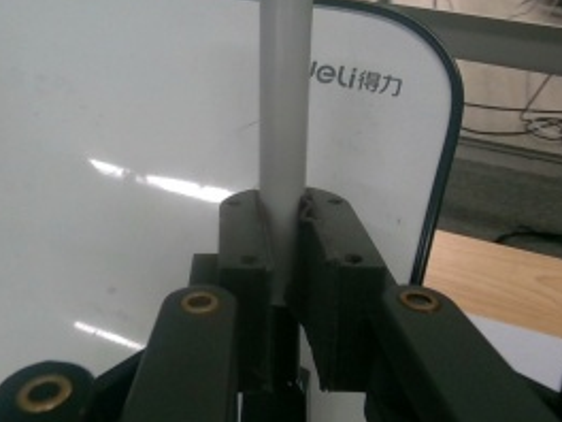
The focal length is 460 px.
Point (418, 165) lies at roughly 126 mm from the camera.
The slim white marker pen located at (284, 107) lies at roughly 85 mm from the camera.
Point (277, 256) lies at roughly 98 mm from the camera.
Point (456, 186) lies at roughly 1545 mm from the camera.
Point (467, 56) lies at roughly 1577 mm from the camera.
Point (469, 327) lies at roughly 69 mm from the camera.
